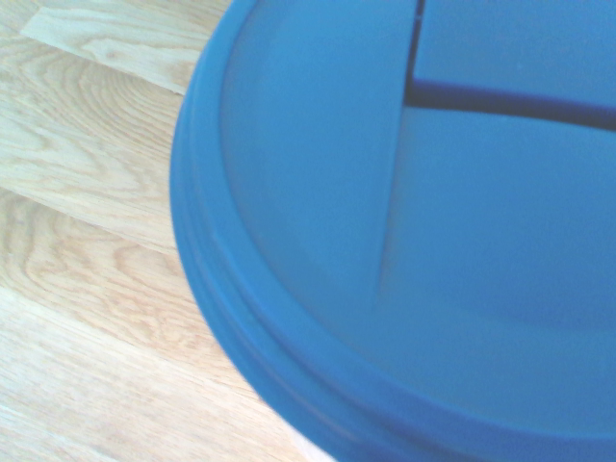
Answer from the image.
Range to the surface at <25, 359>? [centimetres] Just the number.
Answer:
28.9
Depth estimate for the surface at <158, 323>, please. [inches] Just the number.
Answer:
11.7
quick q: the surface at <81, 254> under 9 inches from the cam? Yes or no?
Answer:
no
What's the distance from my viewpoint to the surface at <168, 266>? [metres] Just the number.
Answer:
0.311
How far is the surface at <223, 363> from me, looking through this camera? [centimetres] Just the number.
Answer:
29.0
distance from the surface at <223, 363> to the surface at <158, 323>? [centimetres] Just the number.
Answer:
4.0
